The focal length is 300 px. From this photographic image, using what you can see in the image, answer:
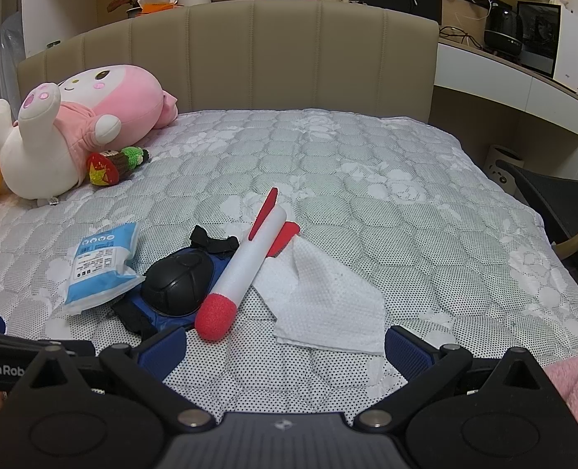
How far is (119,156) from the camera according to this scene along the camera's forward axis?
0.47 m

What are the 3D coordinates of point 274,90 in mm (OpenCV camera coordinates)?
(-41, -414, 816)

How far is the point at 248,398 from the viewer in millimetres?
211

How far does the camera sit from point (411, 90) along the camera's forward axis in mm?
802

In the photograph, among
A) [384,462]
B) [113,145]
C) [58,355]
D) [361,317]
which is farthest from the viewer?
[113,145]

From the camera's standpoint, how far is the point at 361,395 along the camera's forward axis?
0.695 feet

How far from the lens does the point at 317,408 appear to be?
0.20 m

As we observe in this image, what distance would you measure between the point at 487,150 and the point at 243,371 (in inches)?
73.80

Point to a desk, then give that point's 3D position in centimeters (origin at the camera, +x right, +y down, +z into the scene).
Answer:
(511, 80), at (80.6, -57.9, 80.2)

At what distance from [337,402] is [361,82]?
32.86 inches

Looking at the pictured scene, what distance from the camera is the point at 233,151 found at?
1.886 ft

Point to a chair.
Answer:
[565, 208]

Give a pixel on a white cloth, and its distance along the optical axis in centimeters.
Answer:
[325,295], 26.8 centimeters

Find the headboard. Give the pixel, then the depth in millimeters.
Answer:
[242, 60], 768 millimeters

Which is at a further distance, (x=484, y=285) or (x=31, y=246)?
(x=31, y=246)

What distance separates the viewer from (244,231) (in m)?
0.38

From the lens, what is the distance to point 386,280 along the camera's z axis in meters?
0.32

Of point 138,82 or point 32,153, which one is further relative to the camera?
point 138,82

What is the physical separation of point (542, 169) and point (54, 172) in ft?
6.57

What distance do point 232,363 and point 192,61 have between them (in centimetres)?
83.8

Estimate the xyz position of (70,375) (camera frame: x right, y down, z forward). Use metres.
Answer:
(-0.055, 0.034, 0.057)

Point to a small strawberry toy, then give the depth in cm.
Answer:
(114, 165), 45.3 cm
